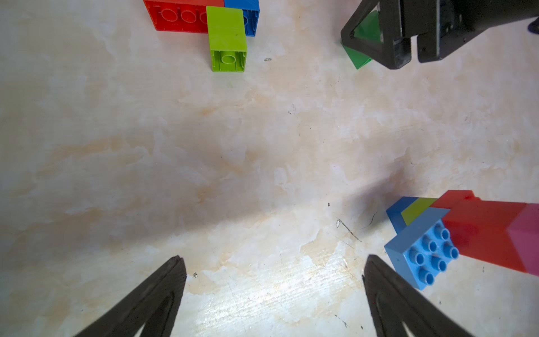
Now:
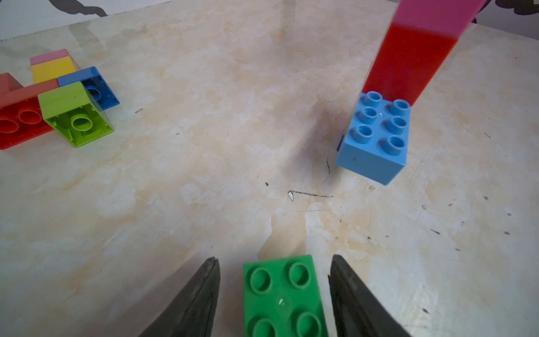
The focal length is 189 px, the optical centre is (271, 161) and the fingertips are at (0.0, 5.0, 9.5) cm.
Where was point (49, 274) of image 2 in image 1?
[187, 179]
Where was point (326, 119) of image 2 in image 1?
[397, 178]
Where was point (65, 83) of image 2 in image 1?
[229, 5]
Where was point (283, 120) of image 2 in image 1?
[368, 156]
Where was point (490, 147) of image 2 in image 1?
[476, 277]
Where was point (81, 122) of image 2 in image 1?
[228, 57]
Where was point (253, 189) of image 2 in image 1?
[319, 202]
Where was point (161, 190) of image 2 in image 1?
[263, 160]
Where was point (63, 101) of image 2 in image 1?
[227, 35]
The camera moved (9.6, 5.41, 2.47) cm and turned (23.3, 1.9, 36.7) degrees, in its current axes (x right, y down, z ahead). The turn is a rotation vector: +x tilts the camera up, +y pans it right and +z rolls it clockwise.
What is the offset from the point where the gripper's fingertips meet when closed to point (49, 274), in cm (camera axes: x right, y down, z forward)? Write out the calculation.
In image 1: (187, 179)
Lens distortion: small
Corrected for the turn = (187, 179) rotated by (-23.3, -1.9, -36.7) degrees = (223, 323)
Disparity in x = 223 - 49 = 174 px
Pixels from centre = 223 - 271 = -48 px
Depth = (focal length * move right - pixels from centre * move ahead) / disparity = (189 * 9.6 - (-48) * 2.47) / 174 = (1814.4 - (-118.56)) / 174 = 1932.96 / 174 = 11.1 cm
Right of the camera ~ -13.1 cm
Down from the camera ~ 6.2 cm
Offset = (right, down, depth) - fingertips = (-13.1, 6.2, 11.1) - (0.0, 5.0, 9.5) = (-13.1, 1.2, 1.6) cm
Between the fingers? no
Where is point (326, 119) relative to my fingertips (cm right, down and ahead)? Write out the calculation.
In image 1: (397, 178)
Lens distortion: small
Corrected for the turn = (397, 178) rotated by (-23.3, -1.9, -36.7) degrees = (401, 173)
Disparity in x = 401 - 326 = 75 px
Pixels from centre = 401 - 271 = 130 px
Depth = (focal length * move right - pixels from centre * move ahead) / disparity = (189 * 9.6 - 130 * 2.47) / 75 = (1814.4 - 321.1) / 75 = 1493.3 / 75 = 19.9 cm
Right of the camera ~ 5.7 cm
Down from the camera ~ -4.1 cm
Offset = (right, down, depth) - fingertips = (5.7, -4.1, 19.9) - (0.0, 5.0, 9.5) = (5.7, -9.1, 10.4) cm
Between the fingers? no
